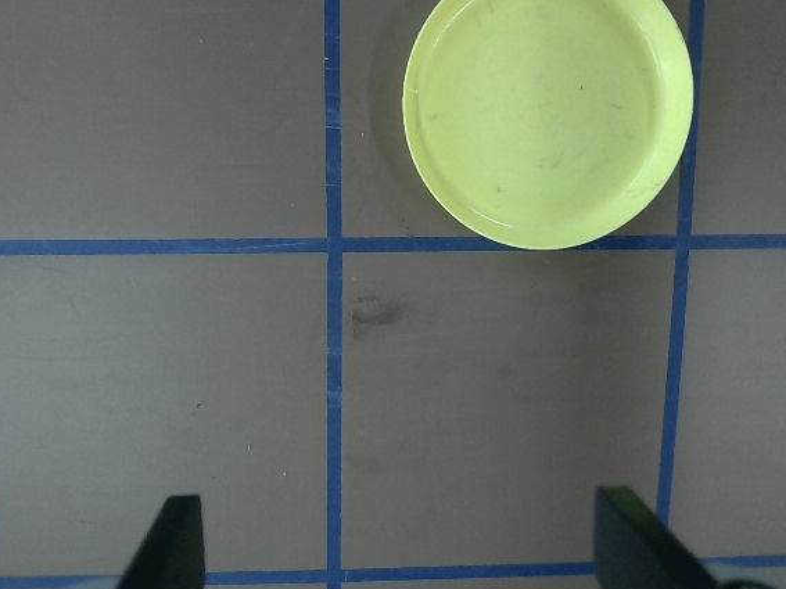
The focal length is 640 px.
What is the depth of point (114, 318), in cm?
42.8
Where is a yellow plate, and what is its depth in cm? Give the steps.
Position in the image: (551, 85)
Edge pixels: (404, 97), (692, 97)
Apparent size = 692 - 404 = 288 px
Actual size ≈ 18.4 cm
Distance = focal length · actual size / apparent size = 640 · 18.4 / 288 = 40.9 cm
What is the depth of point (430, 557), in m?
0.46
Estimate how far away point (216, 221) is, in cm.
42.2
